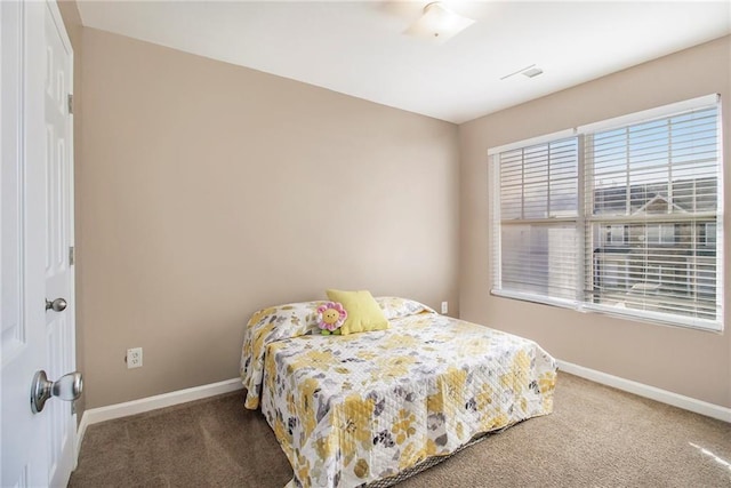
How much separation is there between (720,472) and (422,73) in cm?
305

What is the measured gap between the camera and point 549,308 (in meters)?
3.32

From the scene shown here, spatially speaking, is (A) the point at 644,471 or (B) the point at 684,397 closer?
(A) the point at 644,471

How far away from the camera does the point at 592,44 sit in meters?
2.41

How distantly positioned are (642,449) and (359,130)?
9.98 feet

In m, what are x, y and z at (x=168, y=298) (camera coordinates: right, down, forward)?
(-1.37, 0.38, 2.51)

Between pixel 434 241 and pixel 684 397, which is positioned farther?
pixel 434 241

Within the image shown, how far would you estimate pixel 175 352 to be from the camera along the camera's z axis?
8.33 feet

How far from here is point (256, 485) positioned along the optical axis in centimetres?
175

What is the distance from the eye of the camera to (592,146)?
9.86ft

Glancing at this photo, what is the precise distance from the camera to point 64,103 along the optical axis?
1.76 metres

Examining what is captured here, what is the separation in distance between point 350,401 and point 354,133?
2407 mm

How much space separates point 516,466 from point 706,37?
9.57 feet

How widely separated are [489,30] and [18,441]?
274cm

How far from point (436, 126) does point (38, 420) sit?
152 inches

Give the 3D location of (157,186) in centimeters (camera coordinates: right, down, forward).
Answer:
(-142, -39, 246)

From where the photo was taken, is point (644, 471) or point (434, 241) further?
point (434, 241)

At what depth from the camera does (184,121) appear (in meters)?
2.55

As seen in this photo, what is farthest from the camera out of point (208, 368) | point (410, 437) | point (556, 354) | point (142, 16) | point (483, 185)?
point (483, 185)

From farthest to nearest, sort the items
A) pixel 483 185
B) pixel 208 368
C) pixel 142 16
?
pixel 483 185
pixel 208 368
pixel 142 16

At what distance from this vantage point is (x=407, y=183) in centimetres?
369

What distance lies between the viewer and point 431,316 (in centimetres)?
304

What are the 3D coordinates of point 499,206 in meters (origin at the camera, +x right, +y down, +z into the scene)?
(1.41, -0.39, 3.79)
